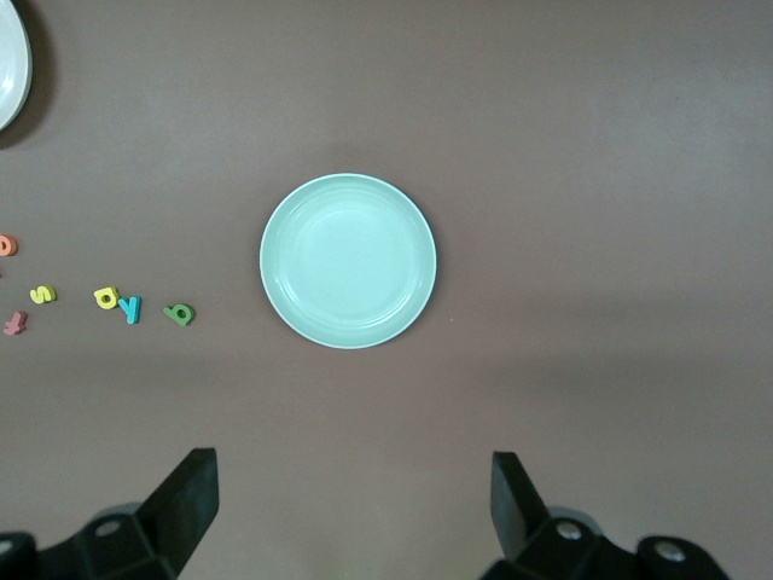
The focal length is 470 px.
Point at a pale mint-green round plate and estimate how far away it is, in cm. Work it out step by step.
Pixel: (347, 247)
Opposite edges: (260, 261), (435, 261)
Size in pixels = 435 − 260 = 175 px
Actual size ≈ 19.7 cm
Depth = focal length × actual size / size in pixels = 470 × 19.7 / 175 = 52.9 cm
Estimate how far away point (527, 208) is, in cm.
52.7
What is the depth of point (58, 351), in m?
0.587
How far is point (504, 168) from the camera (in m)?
0.519
